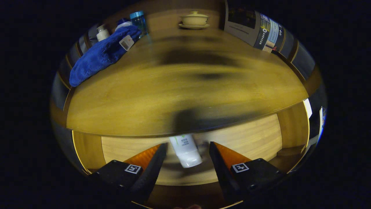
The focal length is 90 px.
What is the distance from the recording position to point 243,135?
15.2 centimetres

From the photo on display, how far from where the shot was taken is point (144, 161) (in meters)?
0.088

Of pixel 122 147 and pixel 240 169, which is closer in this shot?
pixel 240 169

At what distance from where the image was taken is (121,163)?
0.066 m

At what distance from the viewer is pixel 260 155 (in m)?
0.136

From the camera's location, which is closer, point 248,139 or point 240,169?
point 240,169

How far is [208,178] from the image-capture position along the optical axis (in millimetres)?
133

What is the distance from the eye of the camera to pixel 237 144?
0.489 ft

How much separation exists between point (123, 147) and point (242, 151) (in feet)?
0.815

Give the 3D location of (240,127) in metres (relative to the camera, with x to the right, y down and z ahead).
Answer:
(0.098, 0.042, 0.156)

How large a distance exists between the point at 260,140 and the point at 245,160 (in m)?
0.110

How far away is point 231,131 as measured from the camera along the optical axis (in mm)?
156

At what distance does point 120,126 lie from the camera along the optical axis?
154mm

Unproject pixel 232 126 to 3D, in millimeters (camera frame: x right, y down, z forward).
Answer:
(82, 38, 158)

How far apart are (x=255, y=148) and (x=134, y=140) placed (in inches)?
9.78

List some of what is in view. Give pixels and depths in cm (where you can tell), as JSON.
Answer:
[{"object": "white tube", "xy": [185, 150]}, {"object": "open drawer", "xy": [249, 139], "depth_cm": 14.9}, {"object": "blue cloth", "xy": [99, 55]}, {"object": "lidded bowl", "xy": [194, 19]}, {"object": "wooden countertop", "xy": [130, 98]}]

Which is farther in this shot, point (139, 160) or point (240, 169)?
point (139, 160)

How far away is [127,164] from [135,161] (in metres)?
0.018
